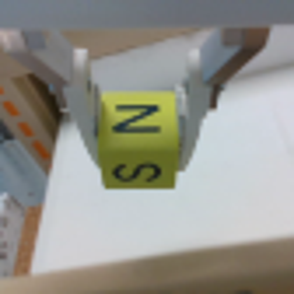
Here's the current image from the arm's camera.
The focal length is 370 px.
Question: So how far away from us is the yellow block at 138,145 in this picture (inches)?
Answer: It's about 7 inches away.

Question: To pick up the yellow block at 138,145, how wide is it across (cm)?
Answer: It measures about 4 centimetres.

